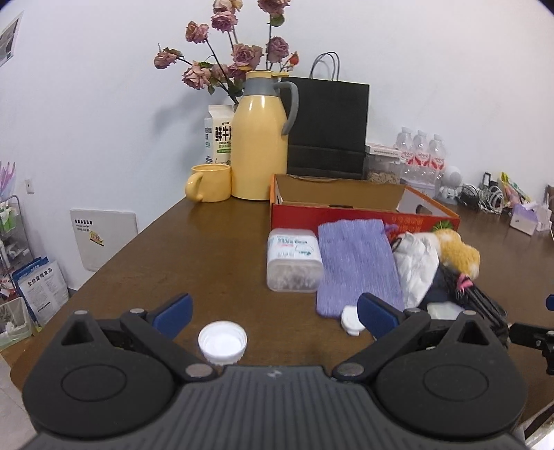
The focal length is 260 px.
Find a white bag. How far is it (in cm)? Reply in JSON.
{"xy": [416, 263], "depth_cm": 26.9}
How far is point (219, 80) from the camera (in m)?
0.629
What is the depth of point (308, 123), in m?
0.681
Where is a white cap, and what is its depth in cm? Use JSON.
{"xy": [222, 343], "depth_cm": 19.8}
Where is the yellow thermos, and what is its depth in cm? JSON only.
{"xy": [260, 138], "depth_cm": 55.9}
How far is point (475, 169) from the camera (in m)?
0.766
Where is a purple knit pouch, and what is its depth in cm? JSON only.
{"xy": [357, 263], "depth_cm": 30.8}
